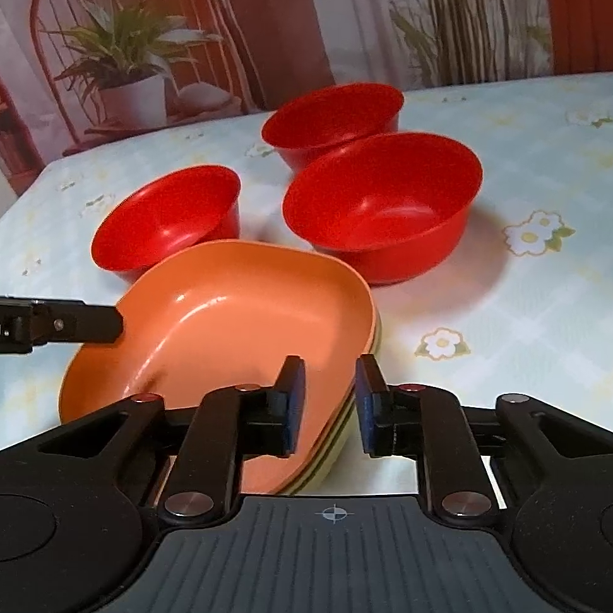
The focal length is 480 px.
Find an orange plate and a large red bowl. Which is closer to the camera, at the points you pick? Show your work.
Orange plate: at (219, 314), depth ≈ 22.3 cm
Large red bowl: at (321, 120), depth ≈ 41.3 cm
Compare the depths: 22.3 < 41.3
Closer: orange plate
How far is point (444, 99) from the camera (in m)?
0.456
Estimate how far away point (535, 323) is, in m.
0.224
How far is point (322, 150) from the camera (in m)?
0.327
